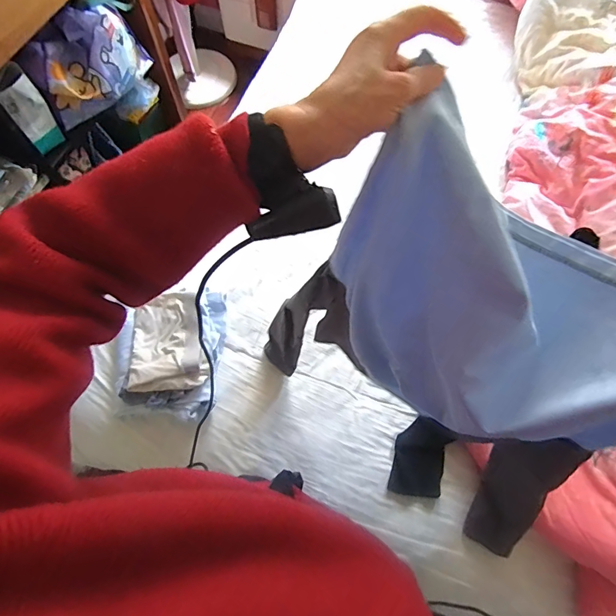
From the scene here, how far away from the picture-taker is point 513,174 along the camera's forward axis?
3.528 ft

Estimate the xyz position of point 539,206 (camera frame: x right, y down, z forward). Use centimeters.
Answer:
(55.9, -24.4, 98.1)

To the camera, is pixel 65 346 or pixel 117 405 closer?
pixel 65 346

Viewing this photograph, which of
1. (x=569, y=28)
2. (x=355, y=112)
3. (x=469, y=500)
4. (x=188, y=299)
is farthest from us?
(x=569, y=28)

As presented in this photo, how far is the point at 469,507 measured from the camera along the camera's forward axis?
774 millimetres

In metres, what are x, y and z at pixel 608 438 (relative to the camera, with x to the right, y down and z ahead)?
(0.302, 0.131, 0.409)

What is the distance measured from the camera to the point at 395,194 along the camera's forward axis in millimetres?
368

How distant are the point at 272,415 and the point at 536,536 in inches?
20.79

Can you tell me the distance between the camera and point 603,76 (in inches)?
40.16

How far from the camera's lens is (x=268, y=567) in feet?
0.782

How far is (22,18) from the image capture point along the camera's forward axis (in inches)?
40.53

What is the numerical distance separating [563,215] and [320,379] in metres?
0.696

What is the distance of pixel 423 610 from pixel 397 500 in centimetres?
53.8

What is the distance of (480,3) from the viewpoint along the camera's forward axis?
1388mm

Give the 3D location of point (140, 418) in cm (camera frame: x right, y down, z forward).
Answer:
(-35.8, 23.6, 86.8)

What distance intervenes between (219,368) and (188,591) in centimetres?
70.0

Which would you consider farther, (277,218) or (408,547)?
(408,547)

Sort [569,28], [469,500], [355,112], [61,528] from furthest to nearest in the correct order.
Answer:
[569,28] → [469,500] → [355,112] → [61,528]

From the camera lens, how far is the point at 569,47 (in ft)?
3.636

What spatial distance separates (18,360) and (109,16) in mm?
1464

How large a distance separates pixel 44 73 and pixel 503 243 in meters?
1.465

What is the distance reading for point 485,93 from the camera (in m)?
1.208

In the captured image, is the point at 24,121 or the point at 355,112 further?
the point at 24,121
